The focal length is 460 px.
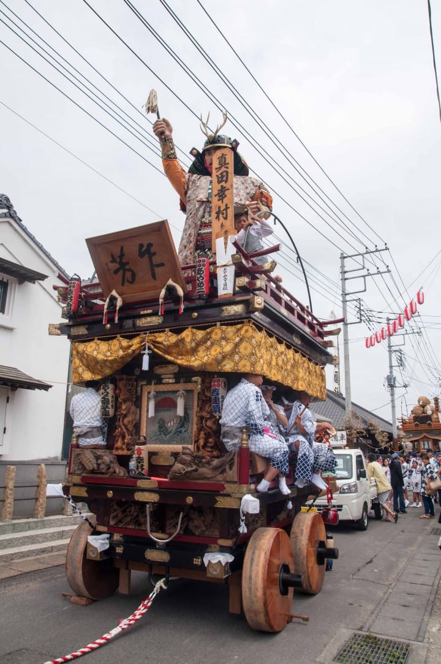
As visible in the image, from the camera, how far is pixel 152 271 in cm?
551

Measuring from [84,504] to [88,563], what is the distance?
20.3 feet

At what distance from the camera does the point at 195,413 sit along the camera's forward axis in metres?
5.51

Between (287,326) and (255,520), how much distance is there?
248 centimetres

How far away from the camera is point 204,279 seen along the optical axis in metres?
5.20

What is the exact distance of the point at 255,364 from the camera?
503cm

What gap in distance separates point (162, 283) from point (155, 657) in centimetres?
373

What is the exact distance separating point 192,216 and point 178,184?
863mm

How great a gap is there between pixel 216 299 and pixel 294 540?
3.16m

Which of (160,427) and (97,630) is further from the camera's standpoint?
(160,427)

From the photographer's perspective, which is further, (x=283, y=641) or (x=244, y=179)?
(x=244, y=179)

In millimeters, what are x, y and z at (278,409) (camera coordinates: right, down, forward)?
(757, 1013, 6059)

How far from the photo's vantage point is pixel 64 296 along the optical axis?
6.28 m

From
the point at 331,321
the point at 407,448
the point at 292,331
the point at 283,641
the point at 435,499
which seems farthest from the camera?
the point at 407,448

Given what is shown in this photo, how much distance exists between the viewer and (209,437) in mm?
5383

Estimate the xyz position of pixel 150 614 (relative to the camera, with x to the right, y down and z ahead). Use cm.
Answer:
(-79, 316, 520)

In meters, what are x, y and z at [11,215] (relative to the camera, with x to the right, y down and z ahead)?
(-4.77, -2.67, 10.59)

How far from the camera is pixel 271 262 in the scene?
5008 mm

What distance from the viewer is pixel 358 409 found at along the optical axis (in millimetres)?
37156

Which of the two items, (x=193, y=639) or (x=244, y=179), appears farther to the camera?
(x=244, y=179)

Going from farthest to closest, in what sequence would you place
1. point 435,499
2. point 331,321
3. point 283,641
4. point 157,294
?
point 435,499 → point 331,321 → point 157,294 → point 283,641

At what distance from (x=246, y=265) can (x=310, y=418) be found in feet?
8.41

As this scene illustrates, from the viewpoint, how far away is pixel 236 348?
16.6ft
